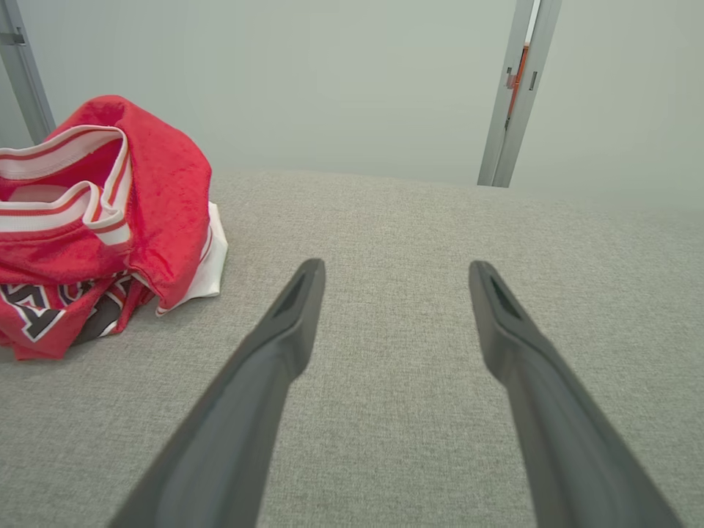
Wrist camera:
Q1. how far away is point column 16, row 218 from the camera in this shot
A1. Depth: 212 mm.

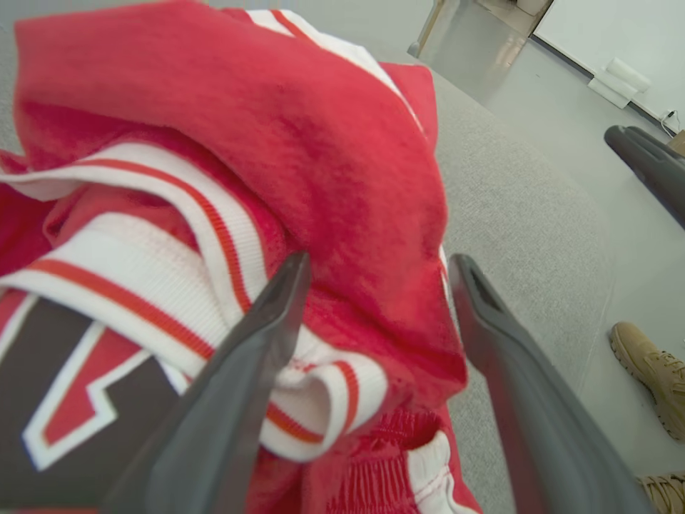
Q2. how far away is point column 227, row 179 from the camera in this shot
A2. Depth: 93 mm.

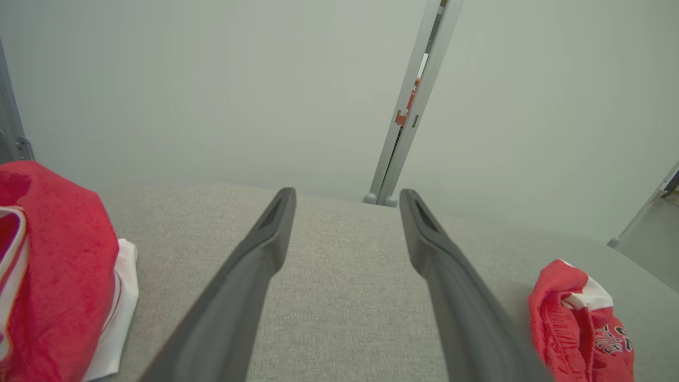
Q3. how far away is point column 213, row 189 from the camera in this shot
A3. Depth: 426 mm.

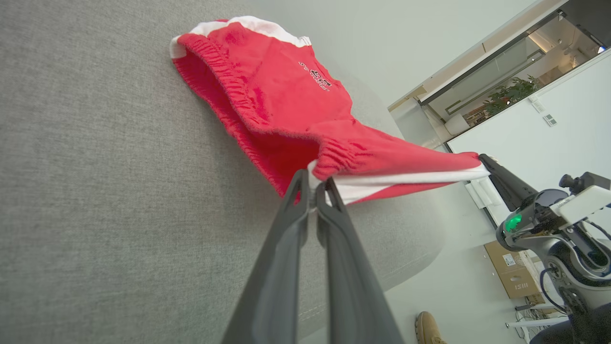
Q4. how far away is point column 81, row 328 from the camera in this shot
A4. Depth: 104 mm.

